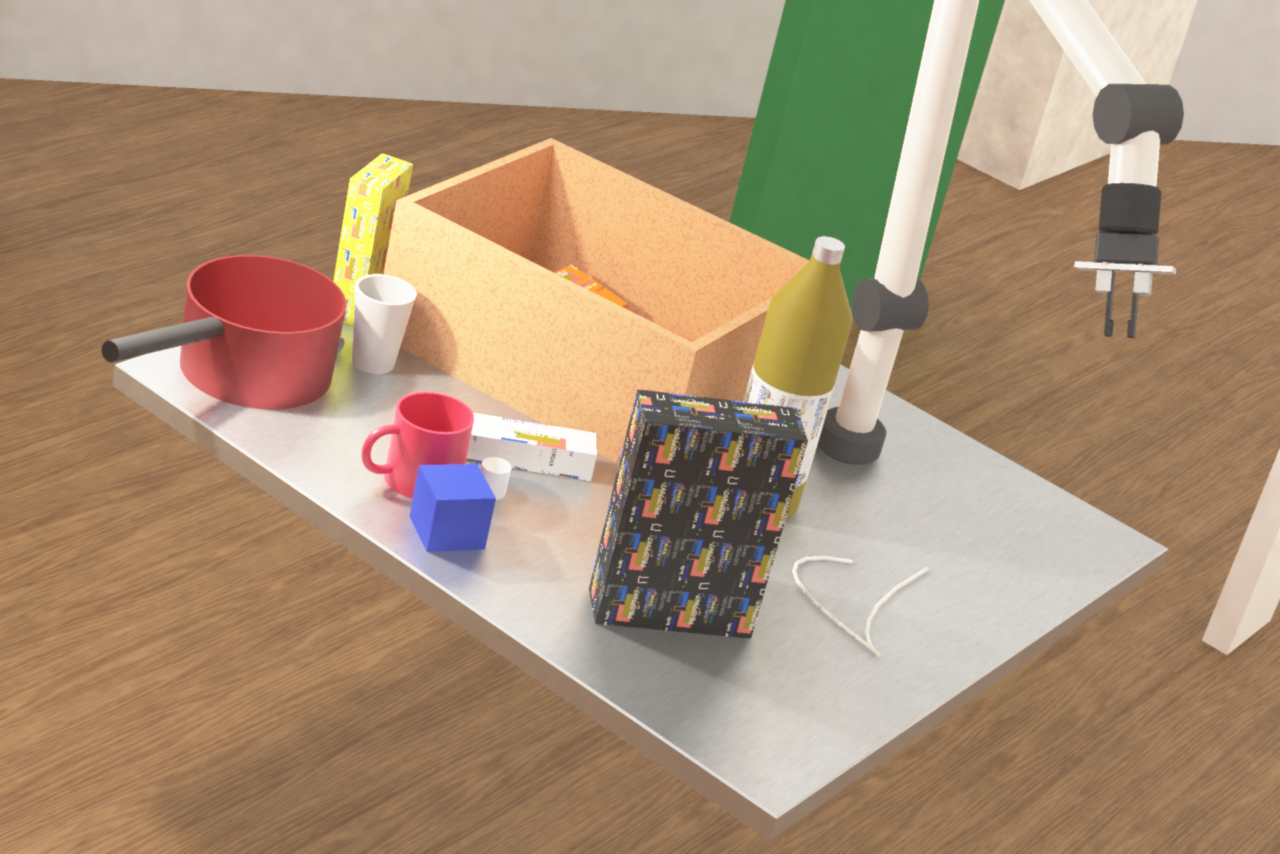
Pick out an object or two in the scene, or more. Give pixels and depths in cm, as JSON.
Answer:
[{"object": "box", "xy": [369, 223], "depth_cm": 263.8}]

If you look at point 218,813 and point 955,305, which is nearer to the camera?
point 218,813

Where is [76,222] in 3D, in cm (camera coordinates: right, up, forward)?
(-100.4, 36.4, 422.1)

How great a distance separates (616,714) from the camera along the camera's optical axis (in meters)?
2.20

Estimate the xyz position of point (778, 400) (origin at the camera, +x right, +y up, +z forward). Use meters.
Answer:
(0.144, 0.028, 2.462)

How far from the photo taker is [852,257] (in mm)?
4413

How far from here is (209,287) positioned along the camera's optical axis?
2.58 metres

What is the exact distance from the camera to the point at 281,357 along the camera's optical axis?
2479 millimetres

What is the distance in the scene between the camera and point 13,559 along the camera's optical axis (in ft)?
10.94

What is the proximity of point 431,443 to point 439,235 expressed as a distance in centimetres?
30.9

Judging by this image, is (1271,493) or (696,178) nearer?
(1271,493)

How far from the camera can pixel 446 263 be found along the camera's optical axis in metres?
2.60

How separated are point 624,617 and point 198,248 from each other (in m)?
2.14

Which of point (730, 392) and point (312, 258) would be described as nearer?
point (730, 392)

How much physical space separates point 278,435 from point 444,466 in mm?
210

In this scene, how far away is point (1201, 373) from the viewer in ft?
15.29

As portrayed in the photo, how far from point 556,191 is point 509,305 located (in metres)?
0.32

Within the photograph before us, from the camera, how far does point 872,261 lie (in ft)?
14.72
